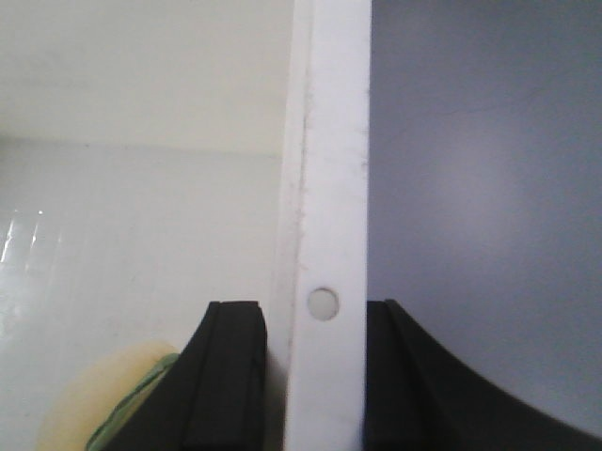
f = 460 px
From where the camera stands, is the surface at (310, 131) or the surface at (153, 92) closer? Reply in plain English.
Of the surface at (310, 131) and the surface at (153, 92), the shallower in depth is the surface at (310, 131).
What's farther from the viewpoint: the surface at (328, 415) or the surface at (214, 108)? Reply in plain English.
In this photo, of the surface at (328, 415) and the surface at (214, 108), the more distant one is the surface at (214, 108).
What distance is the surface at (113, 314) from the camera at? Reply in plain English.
Relative to the camera, the surface at (113, 314) sits at a depth of 11.8 inches.
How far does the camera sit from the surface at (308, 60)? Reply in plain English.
The z-distance from the camera to the surface at (308, 60) is 4.3 inches.
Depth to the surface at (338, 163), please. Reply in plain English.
Along the camera's viewing axis, the surface at (338, 163) is 3.8 inches out.
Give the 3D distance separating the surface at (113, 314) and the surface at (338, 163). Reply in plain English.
The straight-line distance between the surface at (113, 314) and the surface at (338, 163) is 9.9 inches.
